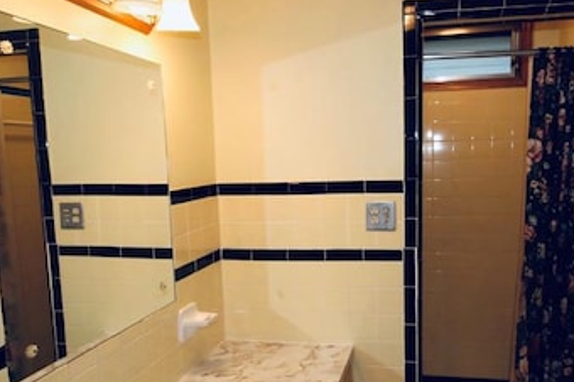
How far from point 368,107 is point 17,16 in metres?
1.21

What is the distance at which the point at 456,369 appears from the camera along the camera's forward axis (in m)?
2.97

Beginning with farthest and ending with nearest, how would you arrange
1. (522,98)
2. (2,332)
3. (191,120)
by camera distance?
(522,98), (191,120), (2,332)

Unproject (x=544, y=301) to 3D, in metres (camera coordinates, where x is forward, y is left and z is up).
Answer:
(2.23, -1.25, -0.54)

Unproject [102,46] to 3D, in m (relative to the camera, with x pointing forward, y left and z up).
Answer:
(1.44, 0.52, 0.41)

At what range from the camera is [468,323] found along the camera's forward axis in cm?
291

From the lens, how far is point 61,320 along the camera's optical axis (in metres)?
1.27

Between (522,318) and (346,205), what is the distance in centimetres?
110

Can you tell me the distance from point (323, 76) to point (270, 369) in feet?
3.82

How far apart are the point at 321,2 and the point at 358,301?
1.22 metres

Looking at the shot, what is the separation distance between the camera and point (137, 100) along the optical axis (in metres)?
1.62

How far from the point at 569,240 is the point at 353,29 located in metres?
1.40

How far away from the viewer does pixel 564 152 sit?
215cm

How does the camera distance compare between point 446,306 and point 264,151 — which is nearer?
point 264,151

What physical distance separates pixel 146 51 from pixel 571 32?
7.14 ft

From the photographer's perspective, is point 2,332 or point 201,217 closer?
point 2,332

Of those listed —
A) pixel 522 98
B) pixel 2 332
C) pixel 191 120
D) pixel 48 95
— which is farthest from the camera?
pixel 522 98

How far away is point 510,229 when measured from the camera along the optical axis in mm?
2790

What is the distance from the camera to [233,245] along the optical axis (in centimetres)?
213

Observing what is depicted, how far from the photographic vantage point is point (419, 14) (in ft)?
6.16

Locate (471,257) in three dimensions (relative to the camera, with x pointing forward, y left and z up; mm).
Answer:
(2871, -1139, -411)

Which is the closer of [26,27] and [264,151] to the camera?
[26,27]

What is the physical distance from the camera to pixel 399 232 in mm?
1938
